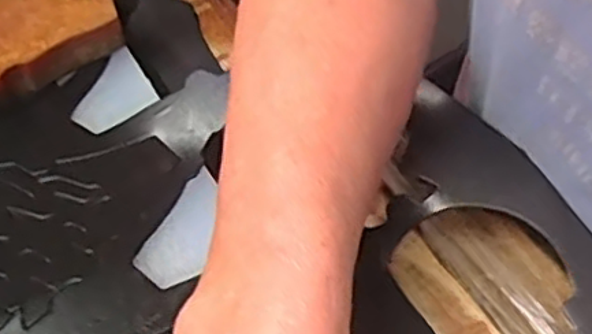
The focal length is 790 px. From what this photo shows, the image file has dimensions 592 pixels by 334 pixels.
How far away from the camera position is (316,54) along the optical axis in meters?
0.299

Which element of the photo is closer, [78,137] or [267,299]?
[267,299]

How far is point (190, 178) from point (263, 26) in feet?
0.357

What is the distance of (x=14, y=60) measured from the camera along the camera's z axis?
0.423 metres

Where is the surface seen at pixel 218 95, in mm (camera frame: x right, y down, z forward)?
(-40, -37, 408)

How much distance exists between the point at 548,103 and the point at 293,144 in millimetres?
103

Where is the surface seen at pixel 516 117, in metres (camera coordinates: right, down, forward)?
(0.094, -0.021, 0.338)

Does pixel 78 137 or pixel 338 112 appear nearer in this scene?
pixel 338 112

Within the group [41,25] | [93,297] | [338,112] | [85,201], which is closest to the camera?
[338,112]

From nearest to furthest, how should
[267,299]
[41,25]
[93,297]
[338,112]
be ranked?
1. [267,299]
2. [338,112]
3. [93,297]
4. [41,25]

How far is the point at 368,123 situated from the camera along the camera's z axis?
0.298 metres

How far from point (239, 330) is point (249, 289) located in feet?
0.048

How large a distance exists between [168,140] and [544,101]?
0.194 meters

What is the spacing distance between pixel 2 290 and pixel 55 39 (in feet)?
0.475

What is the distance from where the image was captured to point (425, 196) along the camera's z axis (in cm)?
34.4

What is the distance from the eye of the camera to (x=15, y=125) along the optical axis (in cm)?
42.6

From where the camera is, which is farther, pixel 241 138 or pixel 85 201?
pixel 85 201

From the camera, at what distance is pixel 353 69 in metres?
0.300

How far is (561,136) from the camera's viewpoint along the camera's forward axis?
0.314 meters

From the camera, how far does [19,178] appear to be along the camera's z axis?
404 millimetres

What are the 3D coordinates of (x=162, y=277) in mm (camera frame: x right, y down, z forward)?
(-62, 51, 364)

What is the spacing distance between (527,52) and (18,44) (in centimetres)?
27.1

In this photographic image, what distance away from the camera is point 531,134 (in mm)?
335
